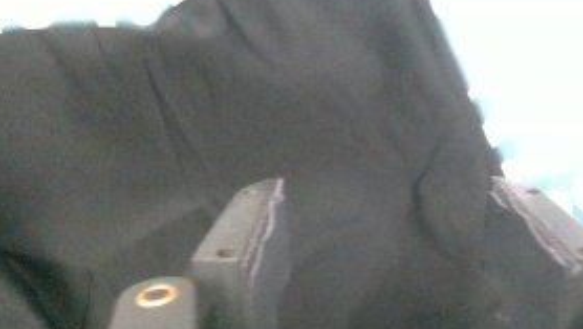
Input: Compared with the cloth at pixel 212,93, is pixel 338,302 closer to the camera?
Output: yes
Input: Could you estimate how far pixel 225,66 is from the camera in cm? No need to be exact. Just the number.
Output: 20
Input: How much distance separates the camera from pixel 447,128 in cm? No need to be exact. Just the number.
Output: 18
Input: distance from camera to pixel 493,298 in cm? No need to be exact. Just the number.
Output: 17
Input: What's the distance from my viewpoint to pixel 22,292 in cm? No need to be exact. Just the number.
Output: 19
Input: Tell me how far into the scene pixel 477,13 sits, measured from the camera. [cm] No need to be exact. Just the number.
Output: 19
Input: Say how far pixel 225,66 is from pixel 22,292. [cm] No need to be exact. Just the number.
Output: 12
